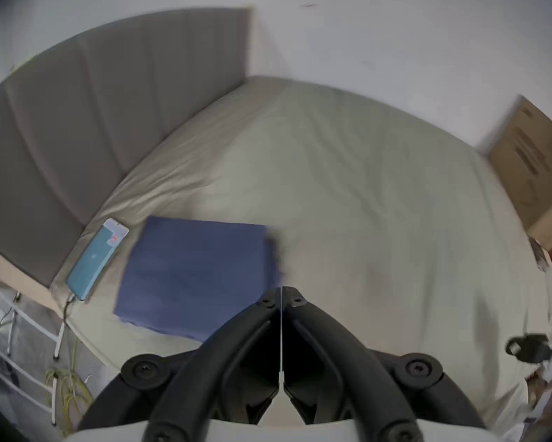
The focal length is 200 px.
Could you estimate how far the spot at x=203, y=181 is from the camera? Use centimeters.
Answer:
Approximately 39.9 cm.
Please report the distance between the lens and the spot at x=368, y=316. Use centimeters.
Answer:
Approximately 26.2 cm.
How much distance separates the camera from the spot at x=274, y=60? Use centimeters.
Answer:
Somewhere near 77.3 cm.
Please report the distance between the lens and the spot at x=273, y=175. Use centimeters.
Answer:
I'd estimate 41.9 cm.
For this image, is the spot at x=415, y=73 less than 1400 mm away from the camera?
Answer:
Yes.
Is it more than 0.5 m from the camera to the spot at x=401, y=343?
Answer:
No.
